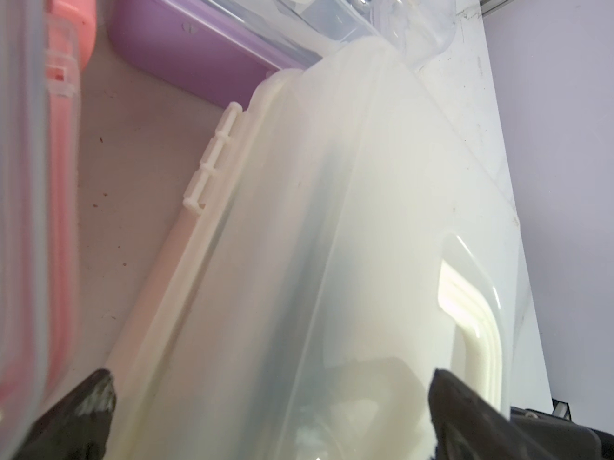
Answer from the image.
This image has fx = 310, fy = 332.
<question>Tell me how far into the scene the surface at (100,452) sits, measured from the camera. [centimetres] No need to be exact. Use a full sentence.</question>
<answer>From where the picture was taken, the surface at (100,452) is about 8 cm away.</answer>
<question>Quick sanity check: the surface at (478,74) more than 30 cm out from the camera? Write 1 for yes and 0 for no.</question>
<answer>1</answer>
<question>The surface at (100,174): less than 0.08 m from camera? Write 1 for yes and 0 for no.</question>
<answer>0</answer>
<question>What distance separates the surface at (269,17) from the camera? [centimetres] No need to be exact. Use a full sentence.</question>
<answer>The surface at (269,17) appears at a camera distance of 14 cm.</answer>
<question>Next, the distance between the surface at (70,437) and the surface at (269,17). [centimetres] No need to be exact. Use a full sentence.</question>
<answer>The straight-line distance between the surface at (70,437) and the surface at (269,17) is 16 cm.</answer>
